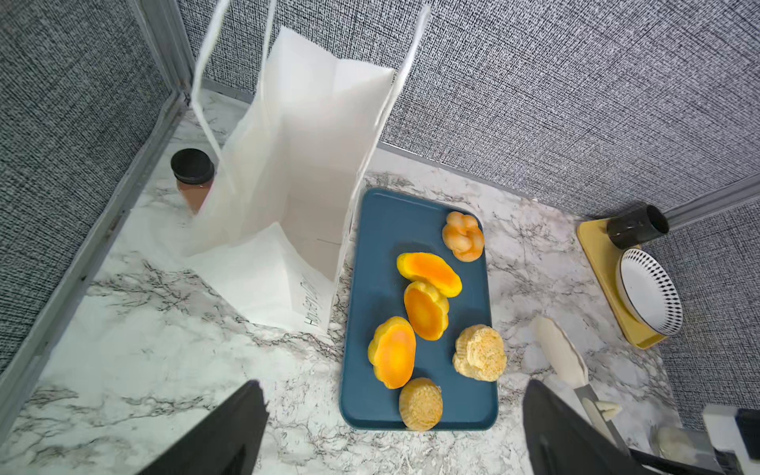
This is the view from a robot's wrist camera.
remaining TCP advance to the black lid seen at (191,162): 0.275 meters
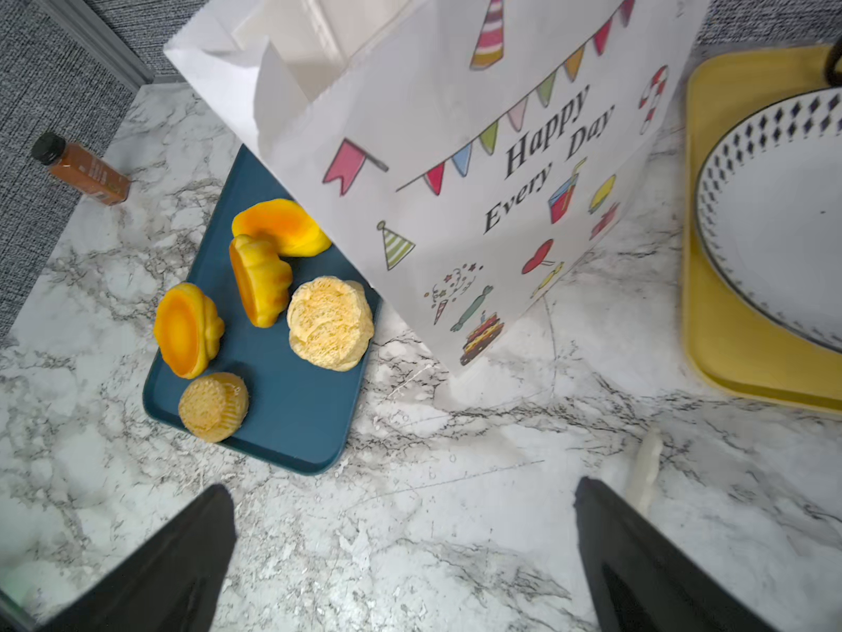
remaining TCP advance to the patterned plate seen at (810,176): 0.246 meters
